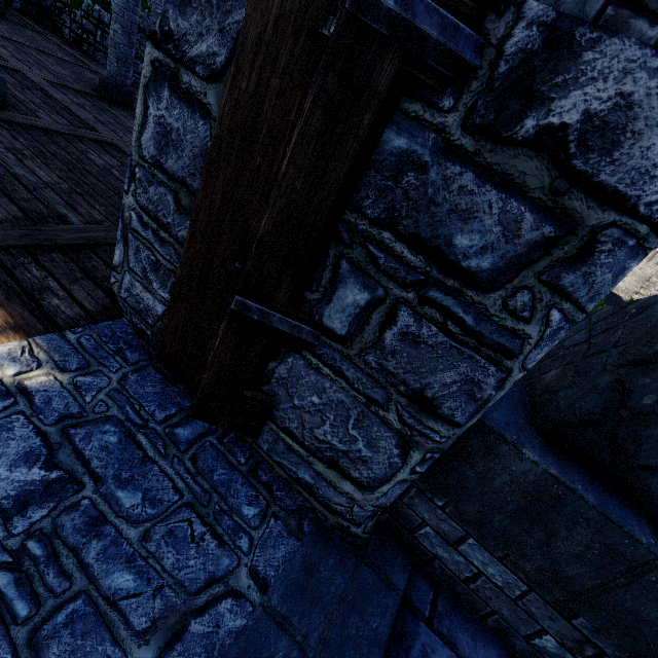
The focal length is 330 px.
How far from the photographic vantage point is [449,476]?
1.78m

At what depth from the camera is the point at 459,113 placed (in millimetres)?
1092

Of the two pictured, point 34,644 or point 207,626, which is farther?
point 207,626

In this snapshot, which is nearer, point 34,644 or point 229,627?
point 34,644

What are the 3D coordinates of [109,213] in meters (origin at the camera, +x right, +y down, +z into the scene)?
(-2.43, -1.28, 3.65)

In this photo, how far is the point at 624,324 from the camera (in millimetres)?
1689

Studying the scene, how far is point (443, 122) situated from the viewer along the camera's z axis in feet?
3.67

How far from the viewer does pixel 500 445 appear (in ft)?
5.28

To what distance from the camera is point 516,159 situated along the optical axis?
105 cm

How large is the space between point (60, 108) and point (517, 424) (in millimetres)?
8036

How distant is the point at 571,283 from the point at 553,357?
1435mm

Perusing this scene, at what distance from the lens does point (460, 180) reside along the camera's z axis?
1.14 metres

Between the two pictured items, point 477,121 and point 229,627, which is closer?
point 477,121

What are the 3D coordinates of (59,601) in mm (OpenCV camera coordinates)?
(-1001, 1013, 1221)

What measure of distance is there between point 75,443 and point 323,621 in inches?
58.5

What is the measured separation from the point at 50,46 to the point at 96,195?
1000cm

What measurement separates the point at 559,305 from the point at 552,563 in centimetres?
139

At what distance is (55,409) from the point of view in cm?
174

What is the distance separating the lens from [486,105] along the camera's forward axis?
1050 mm

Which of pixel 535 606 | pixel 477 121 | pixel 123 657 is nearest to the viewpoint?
pixel 477 121

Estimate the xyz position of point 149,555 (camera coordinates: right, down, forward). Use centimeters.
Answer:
(-79, 100, 145)

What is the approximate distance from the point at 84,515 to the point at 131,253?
150 cm

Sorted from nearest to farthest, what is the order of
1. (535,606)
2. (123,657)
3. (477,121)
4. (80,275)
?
(477,121) < (123,657) < (535,606) < (80,275)
